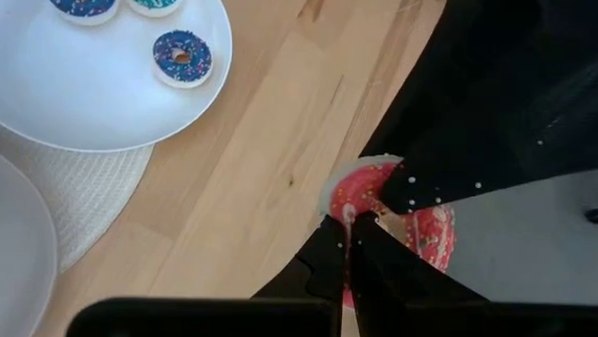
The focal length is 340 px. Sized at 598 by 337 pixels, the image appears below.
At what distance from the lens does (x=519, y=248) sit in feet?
4.588

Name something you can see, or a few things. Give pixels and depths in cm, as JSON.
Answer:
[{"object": "pink donut", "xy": [393, 217], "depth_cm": 10.4}]

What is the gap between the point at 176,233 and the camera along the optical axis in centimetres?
26.8

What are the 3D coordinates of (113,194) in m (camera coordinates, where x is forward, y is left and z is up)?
(0.261, 0.142, -0.020)

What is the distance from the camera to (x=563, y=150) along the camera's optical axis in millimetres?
84

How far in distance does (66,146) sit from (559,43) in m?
0.277

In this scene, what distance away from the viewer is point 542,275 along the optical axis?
1403 mm

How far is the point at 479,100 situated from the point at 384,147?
1.25 inches

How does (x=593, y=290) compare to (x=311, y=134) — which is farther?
(x=593, y=290)

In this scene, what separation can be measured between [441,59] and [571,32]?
0.034 meters

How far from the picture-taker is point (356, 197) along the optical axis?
3.95 inches

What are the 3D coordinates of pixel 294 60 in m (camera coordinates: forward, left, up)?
(0.334, 0.005, 0.106)

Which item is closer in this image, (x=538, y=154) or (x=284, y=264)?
(x=538, y=154)

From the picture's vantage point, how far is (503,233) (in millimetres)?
1391

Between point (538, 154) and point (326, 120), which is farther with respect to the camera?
point (326, 120)

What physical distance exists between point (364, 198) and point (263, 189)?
202 millimetres

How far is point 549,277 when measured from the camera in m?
1.412

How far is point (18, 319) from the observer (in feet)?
0.730
